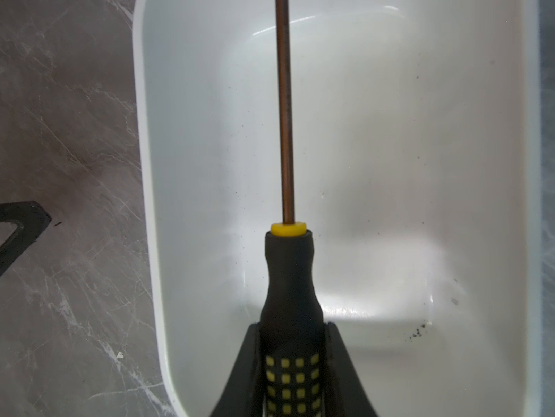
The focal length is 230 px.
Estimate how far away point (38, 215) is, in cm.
14.7
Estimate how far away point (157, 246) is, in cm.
11.4
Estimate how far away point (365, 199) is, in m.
0.155
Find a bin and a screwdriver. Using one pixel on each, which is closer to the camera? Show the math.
Bin: at (425, 144), depth ≈ 14.6 cm
Screwdriver: at (288, 281), depth ≈ 7.8 cm
Compare the depths: 7.8 < 14.6
Closer to the camera: screwdriver
